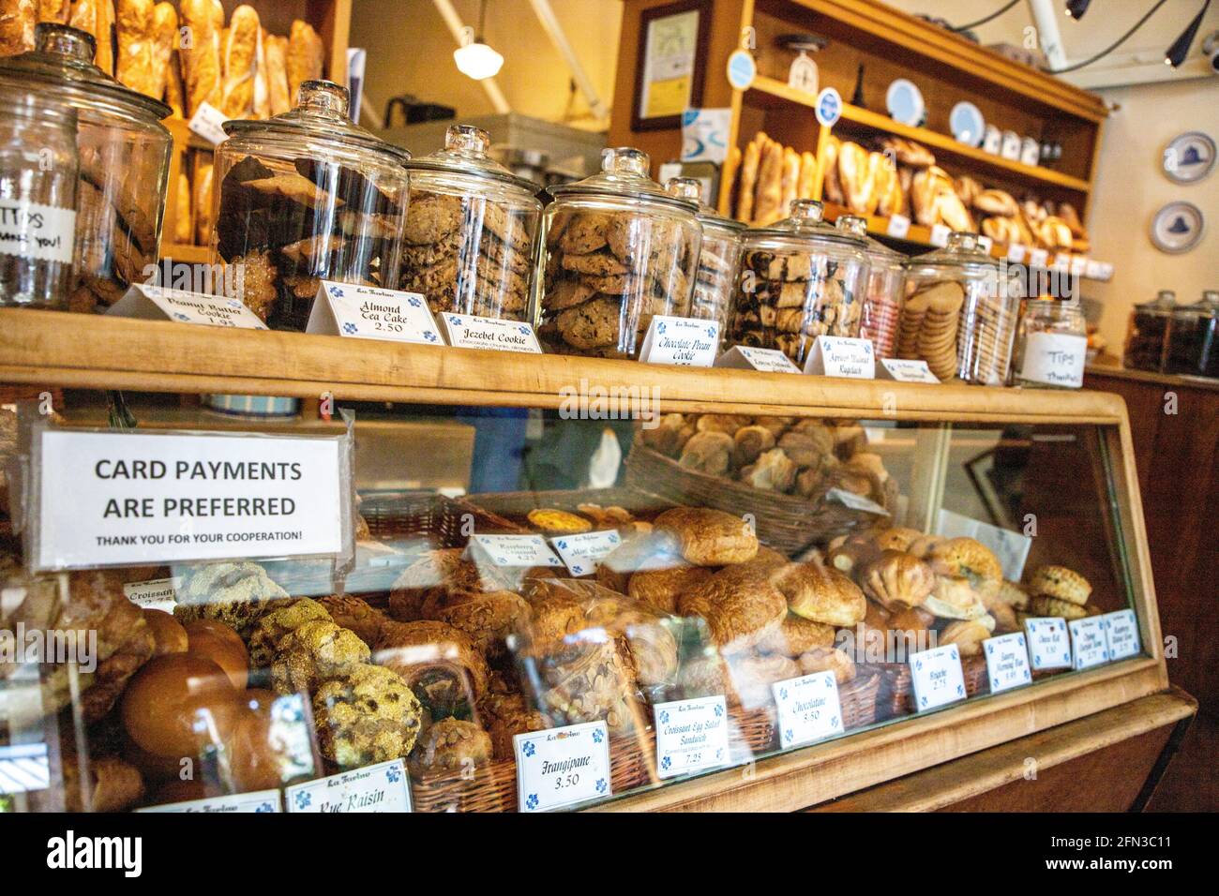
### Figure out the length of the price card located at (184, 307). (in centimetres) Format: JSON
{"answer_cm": 13.9}

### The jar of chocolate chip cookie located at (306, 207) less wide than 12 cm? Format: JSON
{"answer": false}

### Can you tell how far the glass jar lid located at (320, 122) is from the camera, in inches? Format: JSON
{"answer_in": 48.0}

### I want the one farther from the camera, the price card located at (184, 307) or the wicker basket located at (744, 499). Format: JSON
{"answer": "wicker basket"}

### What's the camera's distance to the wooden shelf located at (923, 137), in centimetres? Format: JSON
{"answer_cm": 445.4}

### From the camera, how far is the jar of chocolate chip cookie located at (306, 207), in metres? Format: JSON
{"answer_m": 1.194}

